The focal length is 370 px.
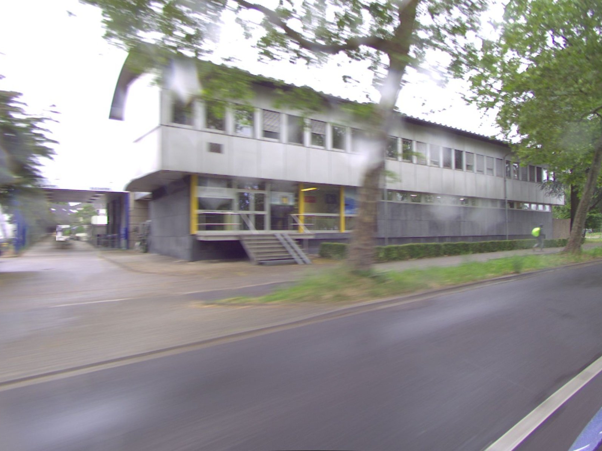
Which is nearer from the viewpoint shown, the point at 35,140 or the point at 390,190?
the point at 35,140

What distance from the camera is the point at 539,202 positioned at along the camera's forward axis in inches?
1431

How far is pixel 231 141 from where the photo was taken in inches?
708

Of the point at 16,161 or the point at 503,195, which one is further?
the point at 503,195

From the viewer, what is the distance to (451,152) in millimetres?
27682

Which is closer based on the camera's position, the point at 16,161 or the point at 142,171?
the point at 16,161

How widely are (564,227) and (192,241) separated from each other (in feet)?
131

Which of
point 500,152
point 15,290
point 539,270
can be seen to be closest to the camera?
point 15,290

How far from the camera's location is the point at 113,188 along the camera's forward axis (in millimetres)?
29441

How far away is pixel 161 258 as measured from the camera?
740 inches

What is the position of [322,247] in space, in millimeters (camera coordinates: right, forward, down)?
(1118, 19140, 1101)

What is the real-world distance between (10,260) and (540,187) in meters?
42.0

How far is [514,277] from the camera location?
1032 centimetres

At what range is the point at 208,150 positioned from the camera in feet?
56.9

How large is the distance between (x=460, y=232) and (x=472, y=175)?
14.7 feet

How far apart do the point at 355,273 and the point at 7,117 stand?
1236 centimetres

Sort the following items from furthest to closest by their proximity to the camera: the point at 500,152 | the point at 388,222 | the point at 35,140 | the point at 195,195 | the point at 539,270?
the point at 500,152 → the point at 388,222 → the point at 195,195 → the point at 35,140 → the point at 539,270

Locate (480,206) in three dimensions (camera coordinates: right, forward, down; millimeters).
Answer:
(14804, 30287, -1545)

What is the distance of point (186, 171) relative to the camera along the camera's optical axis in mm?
17129

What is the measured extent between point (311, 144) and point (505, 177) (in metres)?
20.6

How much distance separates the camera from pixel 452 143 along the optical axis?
27637mm

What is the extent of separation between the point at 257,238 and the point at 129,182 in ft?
27.7

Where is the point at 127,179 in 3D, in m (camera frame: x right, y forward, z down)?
(-9.06, 19.90, -2.32)
